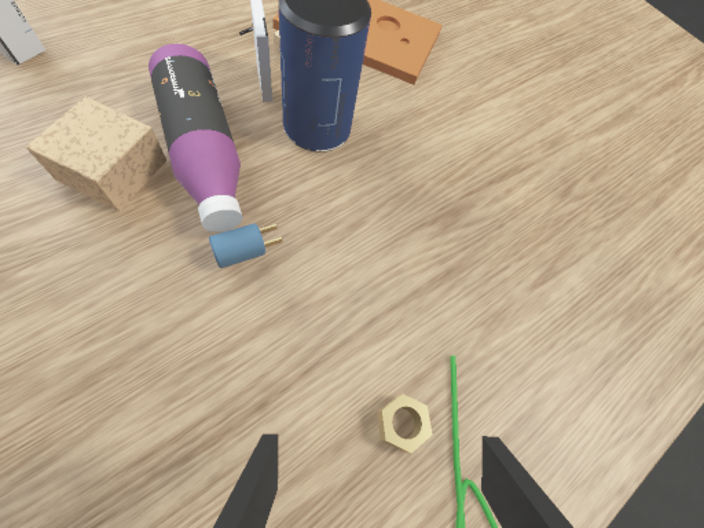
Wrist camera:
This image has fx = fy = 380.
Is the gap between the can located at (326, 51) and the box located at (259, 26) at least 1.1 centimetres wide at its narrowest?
Yes.
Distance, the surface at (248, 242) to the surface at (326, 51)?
About 14.7 centimetres.
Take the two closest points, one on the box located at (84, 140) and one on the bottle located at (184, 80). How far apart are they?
About 0.6 centimetres.
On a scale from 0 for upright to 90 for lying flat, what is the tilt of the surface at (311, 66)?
About 0 degrees.
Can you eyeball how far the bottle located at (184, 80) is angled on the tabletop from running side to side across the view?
About 69 degrees.
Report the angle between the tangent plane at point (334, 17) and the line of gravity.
About 90 degrees.
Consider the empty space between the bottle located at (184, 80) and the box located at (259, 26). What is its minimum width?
About 4.1 centimetres.
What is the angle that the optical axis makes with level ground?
About 64 degrees.
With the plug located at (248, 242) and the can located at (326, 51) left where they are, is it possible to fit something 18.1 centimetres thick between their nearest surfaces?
No.
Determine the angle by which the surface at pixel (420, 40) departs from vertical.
About 90 degrees.
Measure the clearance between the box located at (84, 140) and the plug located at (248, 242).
About 8.2 centimetres.
